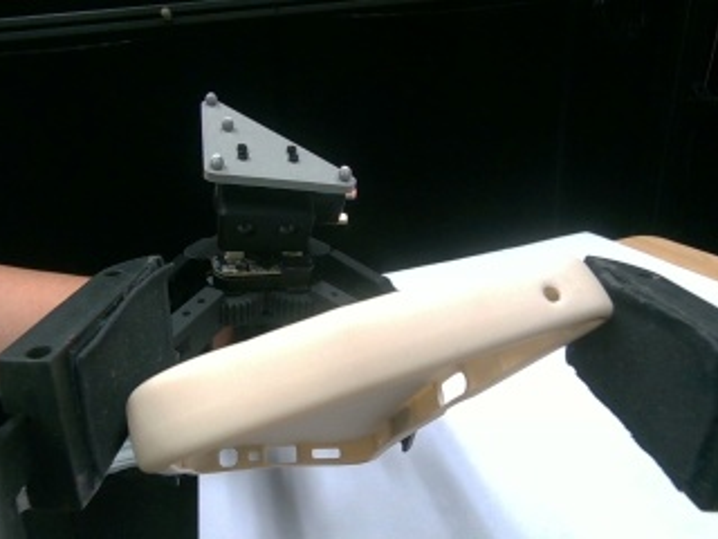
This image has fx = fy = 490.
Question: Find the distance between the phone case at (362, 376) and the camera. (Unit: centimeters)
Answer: 7.8

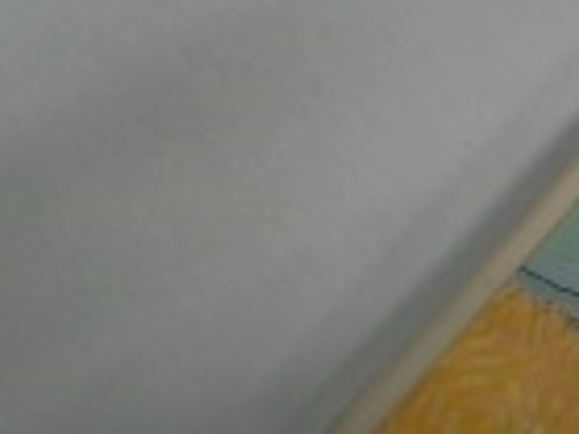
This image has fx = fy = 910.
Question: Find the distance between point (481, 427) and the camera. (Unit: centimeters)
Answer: 13.4

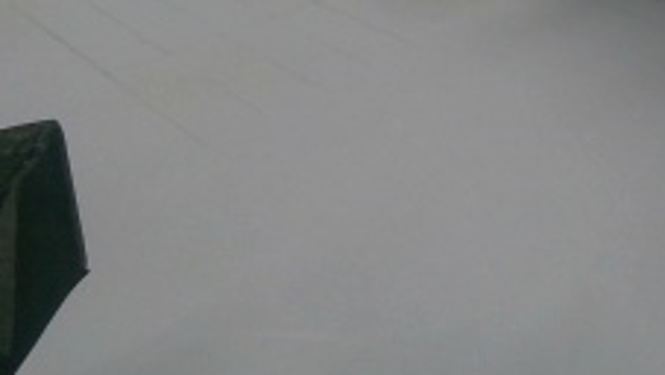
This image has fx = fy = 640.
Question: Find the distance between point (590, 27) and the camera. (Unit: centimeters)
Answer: 32.5

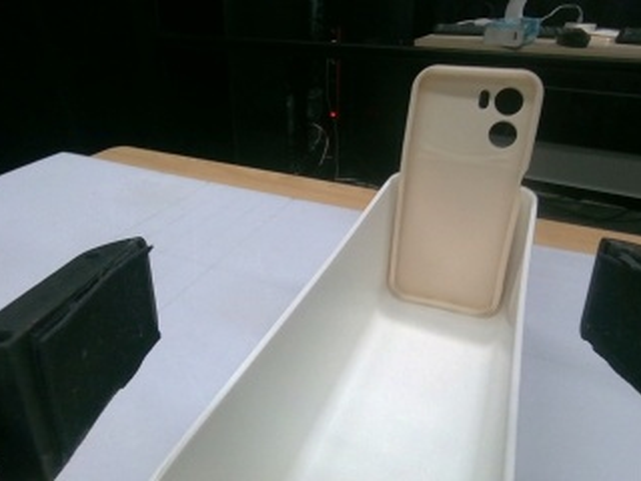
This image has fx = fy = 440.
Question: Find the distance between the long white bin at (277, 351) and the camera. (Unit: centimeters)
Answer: 18.4

